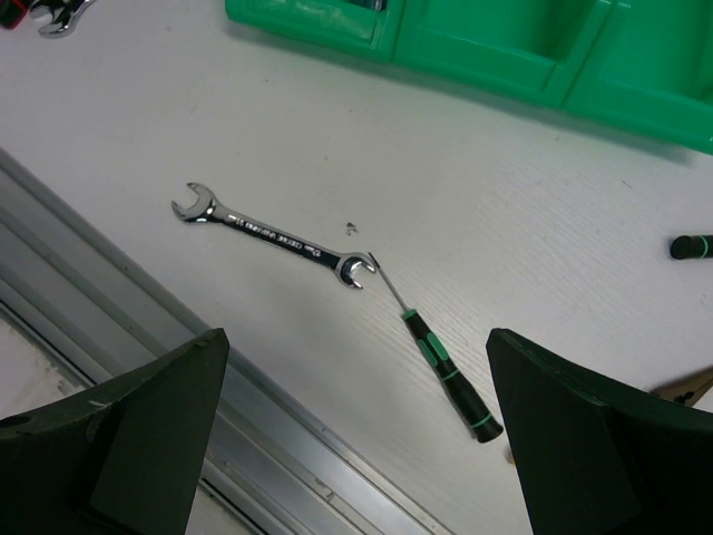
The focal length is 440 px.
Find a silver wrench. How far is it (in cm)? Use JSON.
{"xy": [206, 211], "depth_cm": 30.5}
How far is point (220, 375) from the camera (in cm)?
14.2
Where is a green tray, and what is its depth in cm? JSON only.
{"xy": [625, 64], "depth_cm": 33.3}
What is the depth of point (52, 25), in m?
0.32
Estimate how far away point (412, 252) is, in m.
0.31
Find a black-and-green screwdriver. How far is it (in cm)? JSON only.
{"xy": [479, 418], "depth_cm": 28.0}
